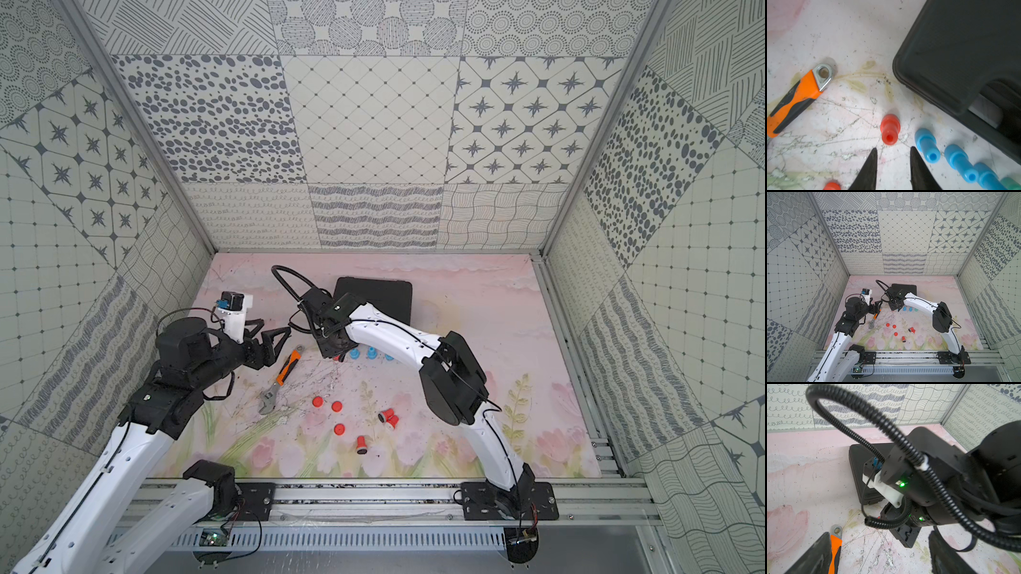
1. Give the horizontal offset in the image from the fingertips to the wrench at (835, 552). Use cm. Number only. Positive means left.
9.6
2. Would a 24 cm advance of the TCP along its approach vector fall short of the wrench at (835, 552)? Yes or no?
No.
